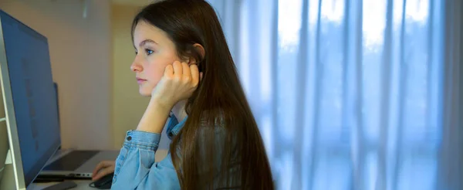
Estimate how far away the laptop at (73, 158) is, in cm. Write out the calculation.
Endpoints: (56, 83), (56, 179)
Real size ≈ 34.2 cm
Size in pixels = 179 - 83 = 96 px
Focal length ≈ 370 px
Distance from the camera = focal length * real size / size in pixels = 370 * 34.2 / 96 = 131.8 cm
